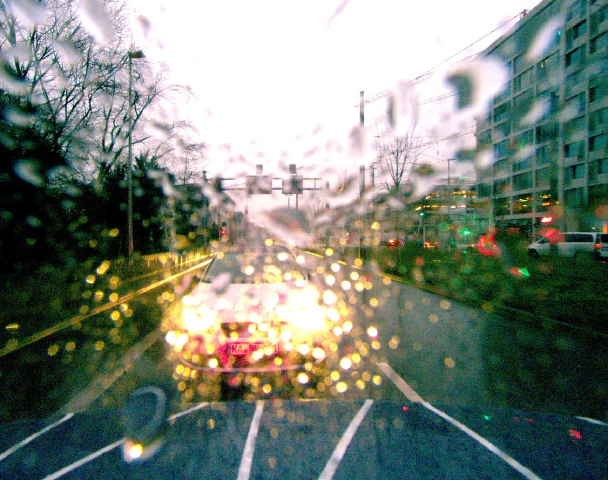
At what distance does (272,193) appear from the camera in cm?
2890

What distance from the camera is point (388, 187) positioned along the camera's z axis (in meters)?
14.3

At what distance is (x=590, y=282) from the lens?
10.9 m

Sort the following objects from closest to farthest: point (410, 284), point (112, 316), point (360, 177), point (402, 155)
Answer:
point (112, 316), point (410, 284), point (402, 155), point (360, 177)

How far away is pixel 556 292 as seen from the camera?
9.08 meters

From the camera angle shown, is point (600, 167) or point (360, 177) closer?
point (360, 177)

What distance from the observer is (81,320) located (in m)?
5.87

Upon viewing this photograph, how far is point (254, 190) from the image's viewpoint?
28605 millimetres

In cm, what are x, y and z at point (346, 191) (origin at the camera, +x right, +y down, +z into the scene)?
(290, -356, 2404)

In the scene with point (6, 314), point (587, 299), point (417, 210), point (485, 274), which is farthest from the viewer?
point (417, 210)

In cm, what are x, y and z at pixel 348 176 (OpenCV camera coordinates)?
(312, -475, 2460)

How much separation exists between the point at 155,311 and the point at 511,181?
6219 cm

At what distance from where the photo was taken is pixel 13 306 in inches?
205

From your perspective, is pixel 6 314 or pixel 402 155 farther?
pixel 402 155

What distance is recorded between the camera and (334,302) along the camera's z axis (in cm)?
820

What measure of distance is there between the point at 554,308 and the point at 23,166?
1238 centimetres

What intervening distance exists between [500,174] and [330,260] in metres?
50.0

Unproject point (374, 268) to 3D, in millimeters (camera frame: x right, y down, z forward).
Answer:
(2949, 1270, 14616)

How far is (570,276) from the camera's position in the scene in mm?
12138

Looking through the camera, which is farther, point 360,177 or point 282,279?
point 360,177

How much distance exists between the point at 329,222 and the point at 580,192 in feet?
110

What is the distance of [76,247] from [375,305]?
42.3ft

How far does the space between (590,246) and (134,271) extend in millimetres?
24676
